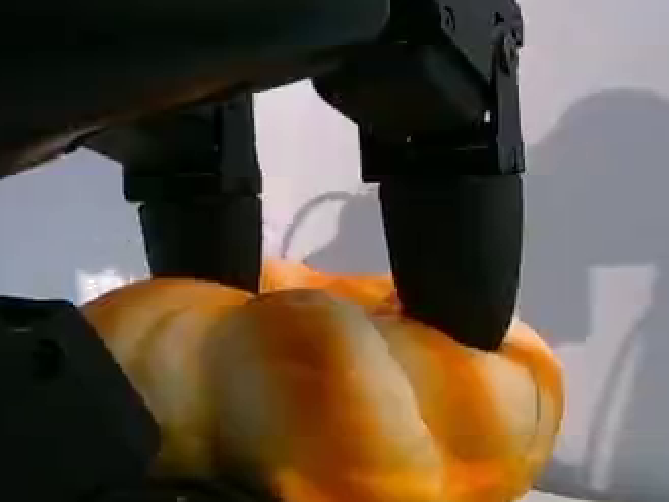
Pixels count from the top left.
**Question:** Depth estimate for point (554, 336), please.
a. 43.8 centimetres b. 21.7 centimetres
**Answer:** a

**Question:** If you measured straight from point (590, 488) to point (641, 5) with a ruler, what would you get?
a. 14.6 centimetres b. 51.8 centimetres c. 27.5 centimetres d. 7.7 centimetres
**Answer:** c

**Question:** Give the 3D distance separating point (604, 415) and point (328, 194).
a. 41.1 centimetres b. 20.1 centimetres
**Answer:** b

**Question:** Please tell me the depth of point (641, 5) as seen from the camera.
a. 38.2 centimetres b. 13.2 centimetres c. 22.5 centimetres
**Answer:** a

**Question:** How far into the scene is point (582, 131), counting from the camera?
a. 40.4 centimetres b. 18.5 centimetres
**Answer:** a

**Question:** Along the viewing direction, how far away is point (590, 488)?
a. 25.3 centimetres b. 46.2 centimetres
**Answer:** b

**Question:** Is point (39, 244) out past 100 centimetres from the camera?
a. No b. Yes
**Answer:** a

